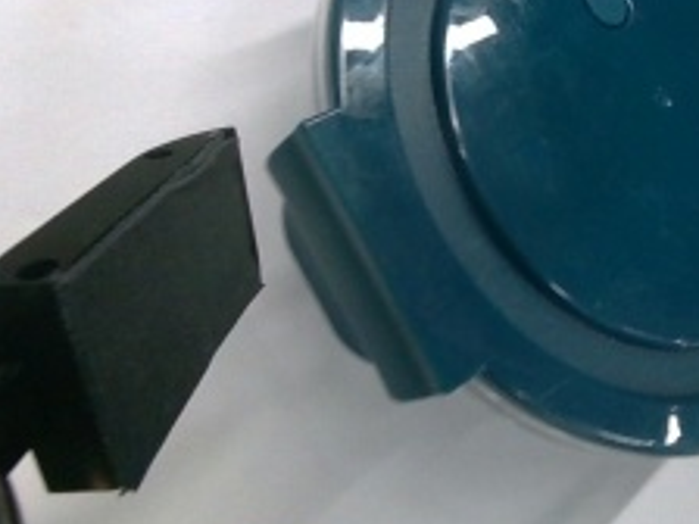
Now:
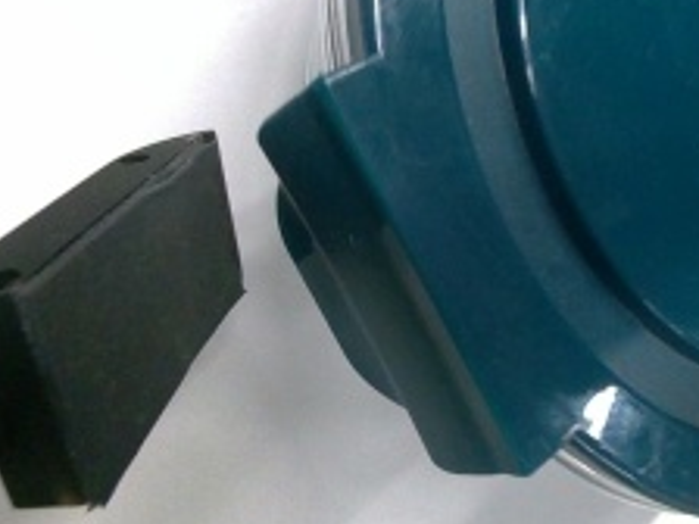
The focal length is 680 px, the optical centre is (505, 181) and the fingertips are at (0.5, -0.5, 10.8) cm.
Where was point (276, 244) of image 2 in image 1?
[286, 253]
